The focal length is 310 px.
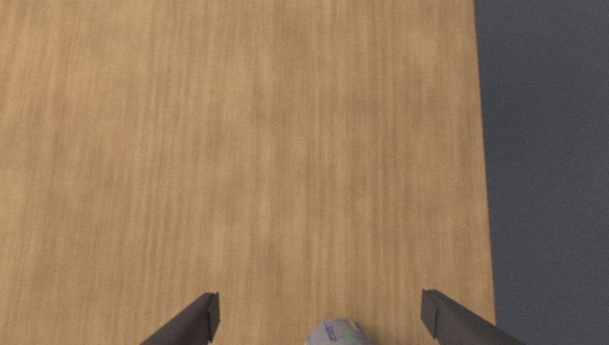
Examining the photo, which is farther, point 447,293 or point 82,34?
point 82,34

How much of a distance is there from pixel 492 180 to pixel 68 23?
3.477 feet

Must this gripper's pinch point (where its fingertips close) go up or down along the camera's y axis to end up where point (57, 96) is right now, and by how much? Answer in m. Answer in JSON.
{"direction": "up", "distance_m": 0.139}

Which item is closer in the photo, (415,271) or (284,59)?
(415,271)

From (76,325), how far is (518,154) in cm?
114.0

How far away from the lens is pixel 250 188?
1.014 ft

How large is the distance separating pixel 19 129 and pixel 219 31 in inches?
8.59

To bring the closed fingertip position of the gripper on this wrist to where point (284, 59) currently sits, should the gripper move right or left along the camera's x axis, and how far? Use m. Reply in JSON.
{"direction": "left", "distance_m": 0.029}

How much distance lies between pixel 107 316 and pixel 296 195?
7.99 inches

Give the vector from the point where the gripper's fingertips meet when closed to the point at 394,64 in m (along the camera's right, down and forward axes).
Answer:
(0.089, -0.179, 0.188)

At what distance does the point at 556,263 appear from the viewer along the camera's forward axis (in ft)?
3.074

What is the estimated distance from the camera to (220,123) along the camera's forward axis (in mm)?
318

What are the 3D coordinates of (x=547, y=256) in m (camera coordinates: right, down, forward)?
(0.727, 0.252, 0.939)

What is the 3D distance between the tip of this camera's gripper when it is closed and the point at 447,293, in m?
0.208

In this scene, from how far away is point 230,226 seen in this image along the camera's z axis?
0.302 meters

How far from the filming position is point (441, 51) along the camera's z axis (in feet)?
1.125

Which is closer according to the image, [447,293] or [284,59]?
[447,293]

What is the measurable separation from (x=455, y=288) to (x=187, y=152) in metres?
0.293

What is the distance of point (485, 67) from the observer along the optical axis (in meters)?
1.028

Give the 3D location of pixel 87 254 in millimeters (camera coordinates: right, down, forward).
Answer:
(-202, 76, 292)

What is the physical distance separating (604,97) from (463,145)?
1103 mm

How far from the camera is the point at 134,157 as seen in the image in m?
0.308

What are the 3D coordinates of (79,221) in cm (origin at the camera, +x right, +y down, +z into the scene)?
(-21.2, 4.6, 29.6)

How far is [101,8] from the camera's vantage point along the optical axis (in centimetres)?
33.1

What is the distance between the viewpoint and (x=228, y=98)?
322 millimetres
